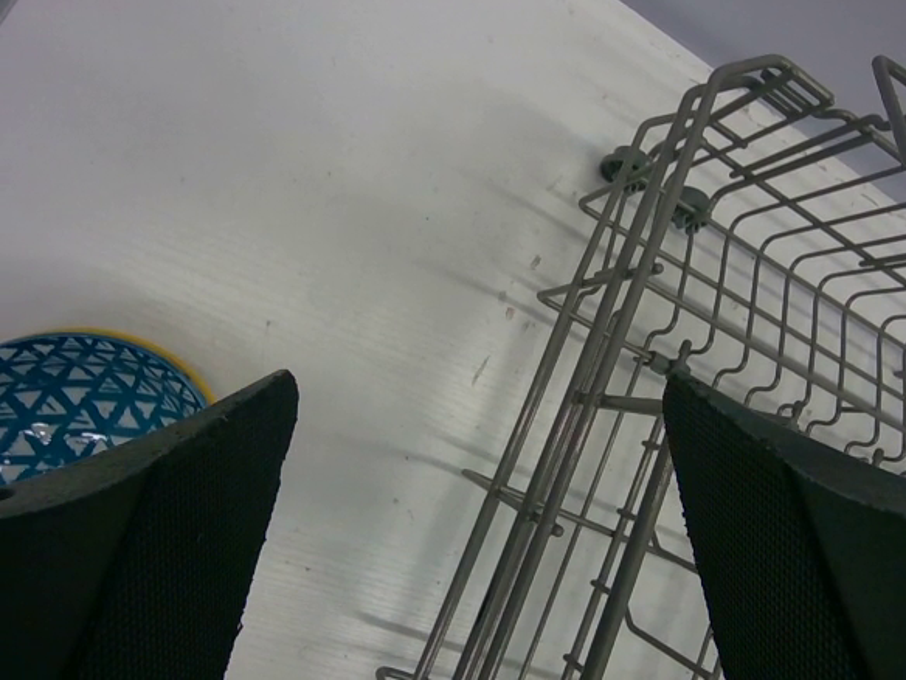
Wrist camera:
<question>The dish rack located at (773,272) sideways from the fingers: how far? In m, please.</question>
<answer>To be in line with the dish rack located at (773,272), the fingertips should slide 0.211 m right.</answer>
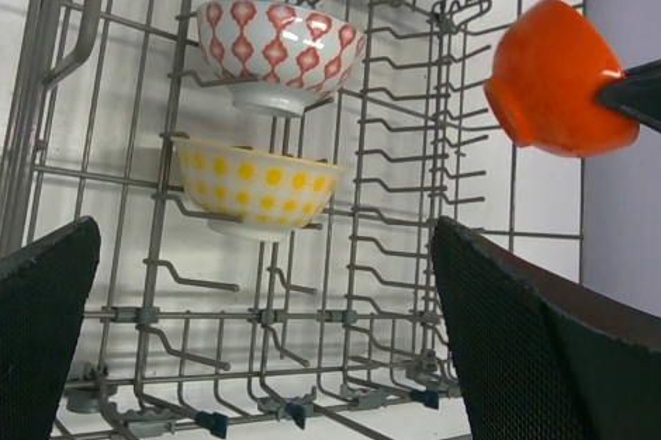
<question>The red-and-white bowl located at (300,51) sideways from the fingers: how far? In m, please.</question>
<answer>To be in line with the red-and-white bowl located at (300,51), the fingertips should slide 0.016 m right.</answer>
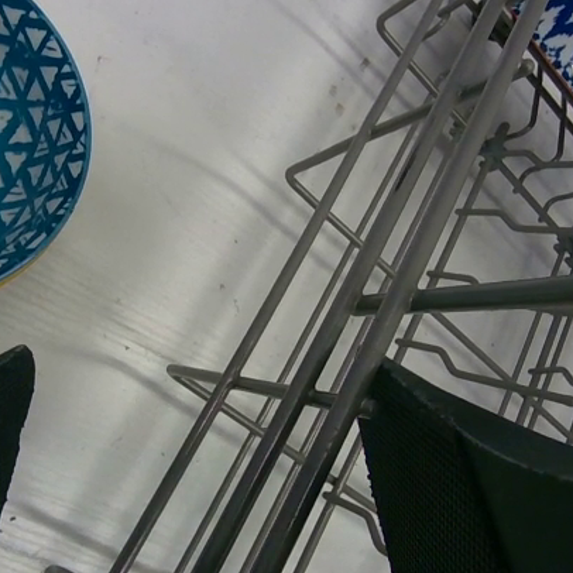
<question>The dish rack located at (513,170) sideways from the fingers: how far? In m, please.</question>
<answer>To be in line with the dish rack located at (513,170), the fingertips should slide 0.211 m right.</answer>
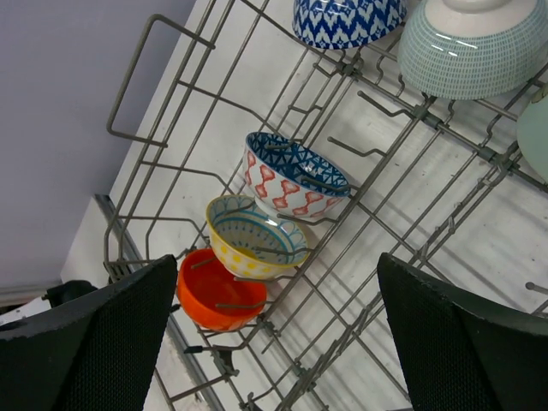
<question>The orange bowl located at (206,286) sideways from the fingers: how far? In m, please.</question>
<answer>To be in line with the orange bowl located at (206,286), the fingertips should slide 0.085 m left.</answer>
